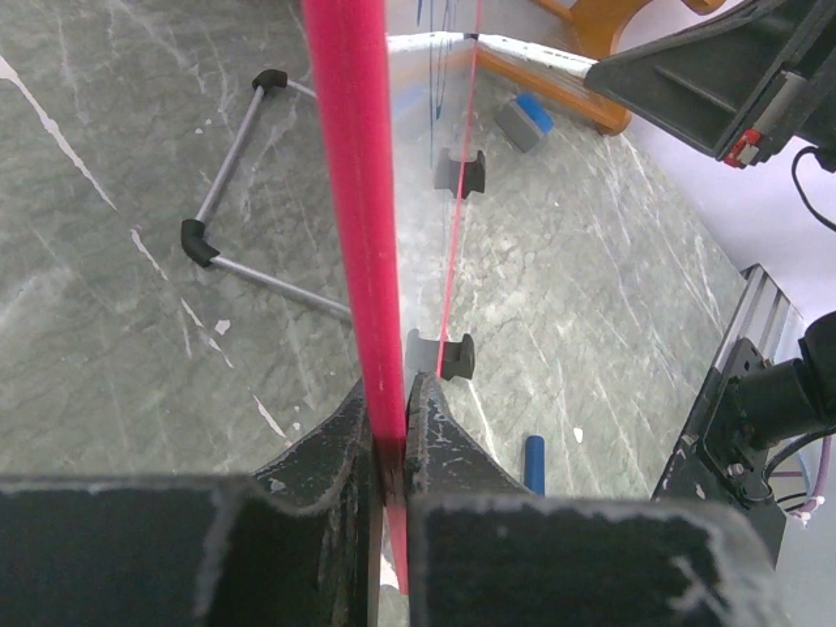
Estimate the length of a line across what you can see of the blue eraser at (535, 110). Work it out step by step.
True span ≈ 4.1 cm
Endpoints: (521, 94), (551, 129)
Span in the image = √((551 − 521)² + (129 − 94)²) = 46 px
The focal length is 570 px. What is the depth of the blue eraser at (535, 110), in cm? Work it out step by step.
Depth = focal length × true span ÷ span in the image = 570 × 4.1 ÷ 46 = 50.8 cm
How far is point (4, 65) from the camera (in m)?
0.267
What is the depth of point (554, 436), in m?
0.369
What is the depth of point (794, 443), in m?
0.483
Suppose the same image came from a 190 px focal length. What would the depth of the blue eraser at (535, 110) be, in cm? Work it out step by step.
Depth = focal length × true span ÷ span in the image = 190 × 4.1 ÷ 46 = 16.9 cm
